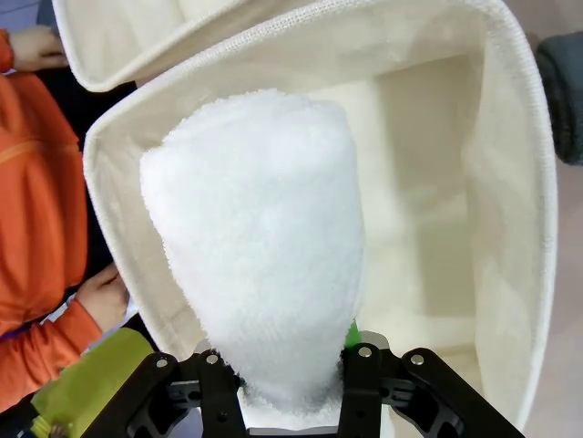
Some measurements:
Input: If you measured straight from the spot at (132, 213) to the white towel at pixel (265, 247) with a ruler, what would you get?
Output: approximately 14.1 centimetres
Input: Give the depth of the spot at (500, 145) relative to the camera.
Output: approximately 12.5 centimetres
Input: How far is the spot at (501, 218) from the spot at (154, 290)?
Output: approximately 21.0 centimetres
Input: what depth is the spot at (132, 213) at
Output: approximately 19.1 centimetres
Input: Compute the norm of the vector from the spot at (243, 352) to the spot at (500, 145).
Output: approximately 13.5 centimetres
